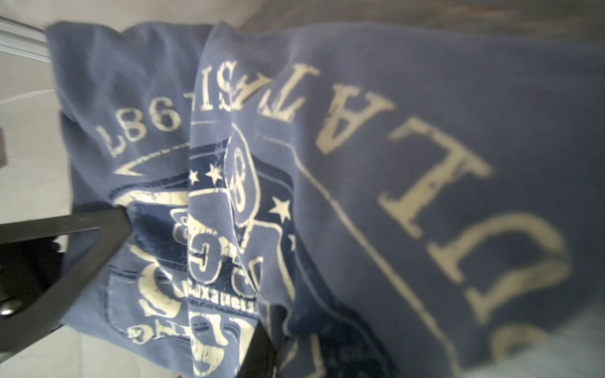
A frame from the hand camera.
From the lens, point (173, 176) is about twelve centimetres away.
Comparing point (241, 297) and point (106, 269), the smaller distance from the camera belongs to point (241, 297).
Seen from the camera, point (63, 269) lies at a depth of twelve centimetres.
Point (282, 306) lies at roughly eight centimetres from the camera.
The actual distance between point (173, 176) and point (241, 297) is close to seven centimetres.
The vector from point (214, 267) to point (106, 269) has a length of eight centimetres.
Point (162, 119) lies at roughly twelve centimetres from the camera.
